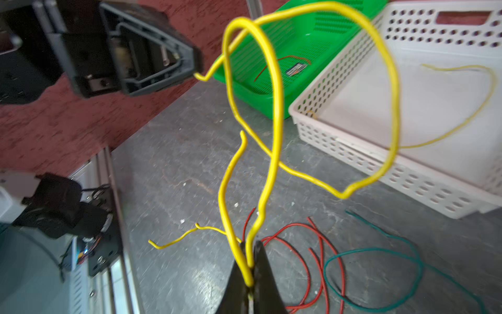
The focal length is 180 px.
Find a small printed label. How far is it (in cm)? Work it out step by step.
Pixel: (293, 70)
Edge pixels: (288, 75), (303, 63)
Size in pixels = √((303 − 288)² + (75 − 63)²) = 19 px
Real size ≈ 5.4 cm
Depth = focal length × real size ÷ size in pixels = 180 × 5.4 ÷ 19 = 51.2 cm
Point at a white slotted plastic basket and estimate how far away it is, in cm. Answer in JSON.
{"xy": [340, 94], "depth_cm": 38.3}
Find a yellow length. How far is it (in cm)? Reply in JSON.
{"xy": [155, 245], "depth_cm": 34.1}
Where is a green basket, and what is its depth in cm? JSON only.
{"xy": [311, 36], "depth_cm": 54.2}
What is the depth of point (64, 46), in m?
0.13
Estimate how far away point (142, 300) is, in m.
0.29
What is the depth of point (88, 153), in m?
0.60
